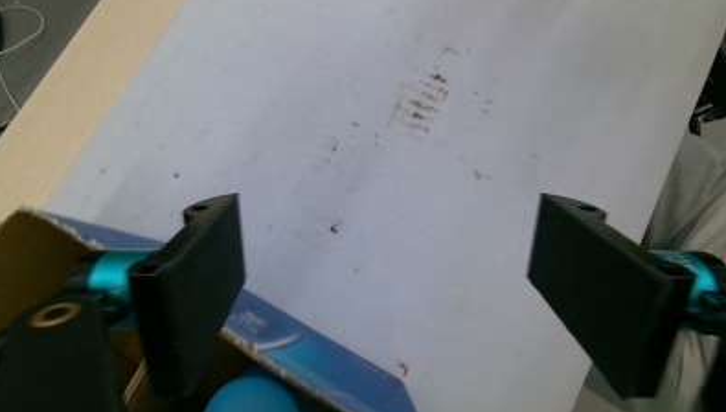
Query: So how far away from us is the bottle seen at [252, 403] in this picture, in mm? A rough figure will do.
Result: 180
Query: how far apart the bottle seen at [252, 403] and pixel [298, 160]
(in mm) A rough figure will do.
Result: 234
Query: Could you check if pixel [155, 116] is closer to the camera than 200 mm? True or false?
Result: False.
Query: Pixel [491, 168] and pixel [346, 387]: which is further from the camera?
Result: pixel [491, 168]
